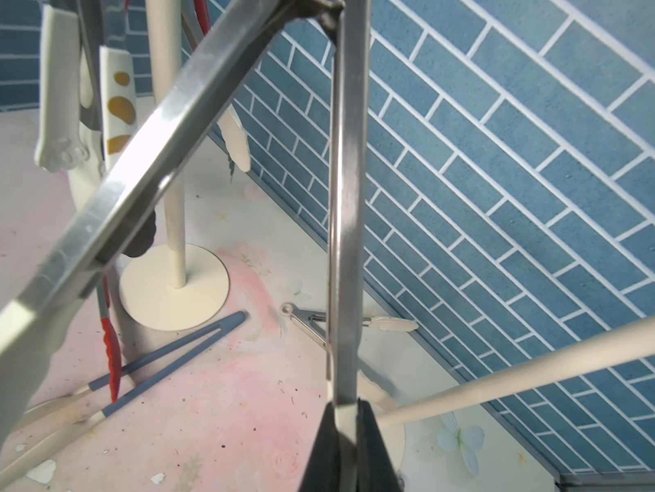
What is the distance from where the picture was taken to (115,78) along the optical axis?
6.62 inches

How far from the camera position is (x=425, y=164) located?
0.43 m

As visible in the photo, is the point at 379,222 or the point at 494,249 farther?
the point at 379,222

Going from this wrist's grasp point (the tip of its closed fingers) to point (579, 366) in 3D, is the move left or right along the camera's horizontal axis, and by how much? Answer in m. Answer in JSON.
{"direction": "right", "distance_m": 0.162}

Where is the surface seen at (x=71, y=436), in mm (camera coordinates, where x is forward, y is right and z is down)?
(298, -268, 186)

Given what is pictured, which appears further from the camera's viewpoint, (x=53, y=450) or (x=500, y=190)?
(x=500, y=190)

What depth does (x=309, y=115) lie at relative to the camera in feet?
1.72

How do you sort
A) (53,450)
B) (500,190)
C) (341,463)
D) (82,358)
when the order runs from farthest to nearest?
(500,190) > (82,358) > (53,450) > (341,463)

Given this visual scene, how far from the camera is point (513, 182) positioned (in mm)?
376

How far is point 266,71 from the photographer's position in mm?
537

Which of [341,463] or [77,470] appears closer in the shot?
[341,463]

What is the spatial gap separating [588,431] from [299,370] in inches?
19.47

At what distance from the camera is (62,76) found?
0.18m

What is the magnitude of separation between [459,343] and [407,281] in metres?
0.15

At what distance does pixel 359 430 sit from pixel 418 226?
447 millimetres

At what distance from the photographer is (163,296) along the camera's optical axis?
0.41 meters

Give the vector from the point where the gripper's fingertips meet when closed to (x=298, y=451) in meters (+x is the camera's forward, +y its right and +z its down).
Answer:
(0.281, -0.045, 0.210)

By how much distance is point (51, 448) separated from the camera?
0.29 metres

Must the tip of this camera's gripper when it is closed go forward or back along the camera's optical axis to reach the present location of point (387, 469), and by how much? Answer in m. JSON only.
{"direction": "back", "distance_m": 0.031}

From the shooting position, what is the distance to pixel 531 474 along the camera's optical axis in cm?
49.3

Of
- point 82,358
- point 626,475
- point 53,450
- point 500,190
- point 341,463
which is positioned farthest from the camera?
point 626,475

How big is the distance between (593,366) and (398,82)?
385mm

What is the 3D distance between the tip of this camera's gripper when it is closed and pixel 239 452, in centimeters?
34.0

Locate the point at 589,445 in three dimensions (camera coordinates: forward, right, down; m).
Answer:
(0.440, 0.451, 0.319)

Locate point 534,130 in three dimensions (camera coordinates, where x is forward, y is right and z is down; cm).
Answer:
(34.2, 26.4, -13.6)

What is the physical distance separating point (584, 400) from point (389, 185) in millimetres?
458

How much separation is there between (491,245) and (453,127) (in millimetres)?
179
